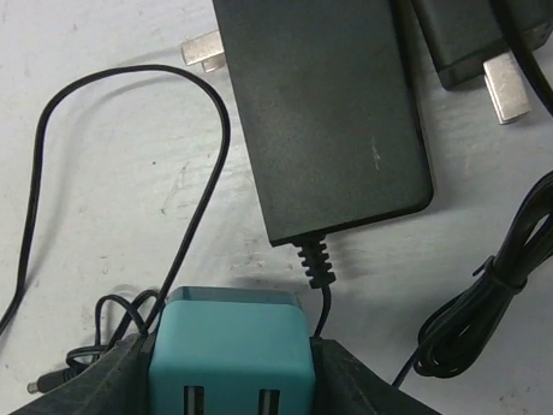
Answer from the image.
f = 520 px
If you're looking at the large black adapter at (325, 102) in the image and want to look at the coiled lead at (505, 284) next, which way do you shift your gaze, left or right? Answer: right
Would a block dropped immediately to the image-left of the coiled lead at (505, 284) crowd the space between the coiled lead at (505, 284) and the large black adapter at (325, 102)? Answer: yes
